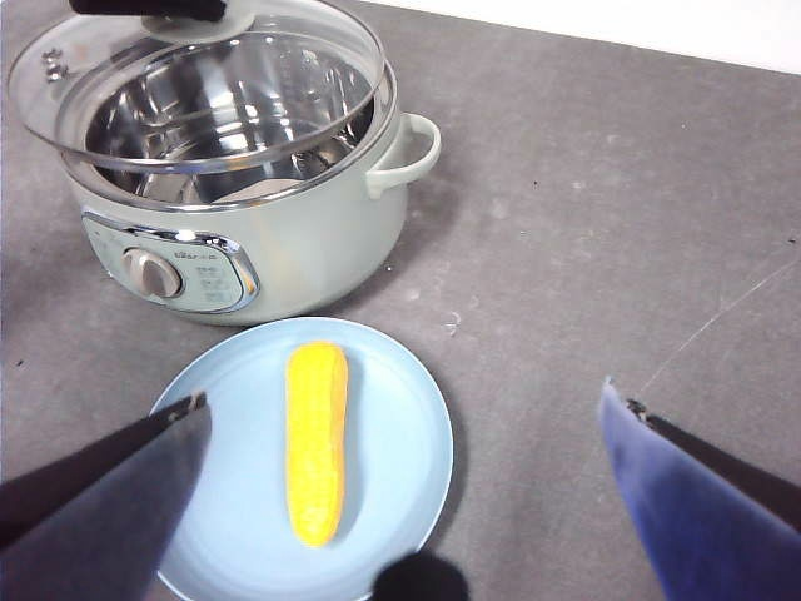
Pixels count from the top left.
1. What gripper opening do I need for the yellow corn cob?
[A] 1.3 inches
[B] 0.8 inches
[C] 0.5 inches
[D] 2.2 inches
A
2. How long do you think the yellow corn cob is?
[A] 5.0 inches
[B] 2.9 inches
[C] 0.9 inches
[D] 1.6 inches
A
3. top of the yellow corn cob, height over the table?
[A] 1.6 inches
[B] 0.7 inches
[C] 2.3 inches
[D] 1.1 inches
A
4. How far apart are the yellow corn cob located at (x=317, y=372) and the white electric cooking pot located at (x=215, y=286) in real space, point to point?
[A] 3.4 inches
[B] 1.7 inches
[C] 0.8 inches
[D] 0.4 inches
A
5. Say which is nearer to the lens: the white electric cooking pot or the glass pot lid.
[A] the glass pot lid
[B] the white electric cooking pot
B
